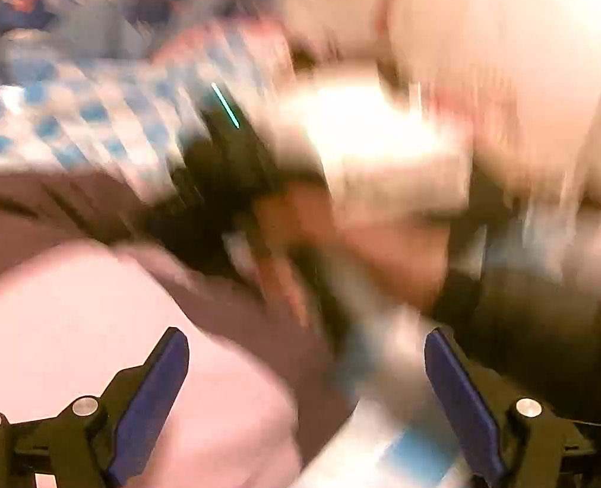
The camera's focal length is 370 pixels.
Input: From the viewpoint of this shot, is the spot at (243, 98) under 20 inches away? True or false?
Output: false
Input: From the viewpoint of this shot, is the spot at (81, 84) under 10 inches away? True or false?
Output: false
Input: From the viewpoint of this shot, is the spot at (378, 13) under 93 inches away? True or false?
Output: true
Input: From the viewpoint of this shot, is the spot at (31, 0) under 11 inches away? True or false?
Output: false
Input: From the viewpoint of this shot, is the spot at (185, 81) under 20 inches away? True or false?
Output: false
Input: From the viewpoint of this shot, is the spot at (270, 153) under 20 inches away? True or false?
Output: true
